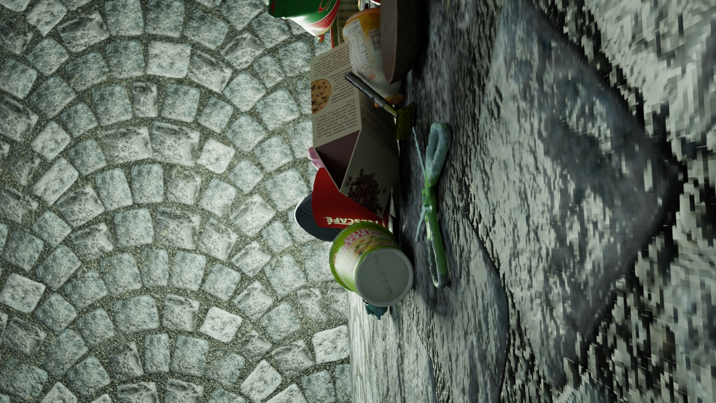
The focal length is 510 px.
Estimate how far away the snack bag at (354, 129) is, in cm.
65.2
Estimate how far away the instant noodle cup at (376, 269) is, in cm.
63.8
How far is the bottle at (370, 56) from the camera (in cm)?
60.1
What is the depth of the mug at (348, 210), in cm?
73.8
